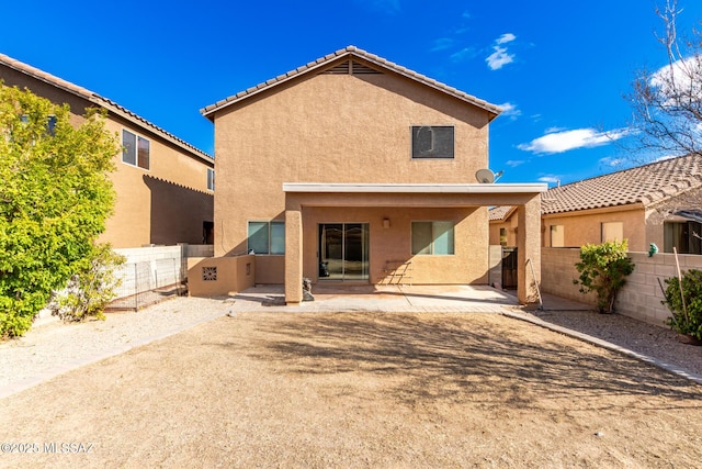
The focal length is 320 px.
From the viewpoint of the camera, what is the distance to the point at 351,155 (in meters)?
13.3

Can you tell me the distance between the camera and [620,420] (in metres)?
3.69

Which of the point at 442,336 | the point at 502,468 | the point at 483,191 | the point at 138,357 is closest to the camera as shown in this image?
the point at 502,468

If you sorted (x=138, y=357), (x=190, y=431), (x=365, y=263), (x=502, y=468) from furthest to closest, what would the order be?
(x=365, y=263) > (x=138, y=357) > (x=190, y=431) > (x=502, y=468)

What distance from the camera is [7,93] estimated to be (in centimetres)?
655

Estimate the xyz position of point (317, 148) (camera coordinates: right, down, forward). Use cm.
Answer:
(-139, -355, 1333)

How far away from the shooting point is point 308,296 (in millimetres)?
10328

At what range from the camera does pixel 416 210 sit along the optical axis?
13227 millimetres

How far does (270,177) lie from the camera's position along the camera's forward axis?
1331 centimetres

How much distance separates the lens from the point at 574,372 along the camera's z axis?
16.4ft

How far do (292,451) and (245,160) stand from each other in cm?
1203

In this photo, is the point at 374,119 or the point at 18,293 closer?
the point at 18,293

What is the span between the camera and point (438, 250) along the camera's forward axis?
13320 mm

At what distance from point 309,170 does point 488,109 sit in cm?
771

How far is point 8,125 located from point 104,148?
1.59m

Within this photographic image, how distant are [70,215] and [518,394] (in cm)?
883

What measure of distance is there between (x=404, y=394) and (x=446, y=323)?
13.4 feet

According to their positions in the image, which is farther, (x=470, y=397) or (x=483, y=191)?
(x=483, y=191)

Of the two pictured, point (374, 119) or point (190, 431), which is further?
point (374, 119)

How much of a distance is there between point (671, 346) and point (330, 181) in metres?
10.8

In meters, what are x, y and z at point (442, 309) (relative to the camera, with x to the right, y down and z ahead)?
(2.69, 2.19, 9.44)

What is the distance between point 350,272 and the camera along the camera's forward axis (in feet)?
44.3

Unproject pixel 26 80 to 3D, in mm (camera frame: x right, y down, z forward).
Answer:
(-11499, -5448, 11398)
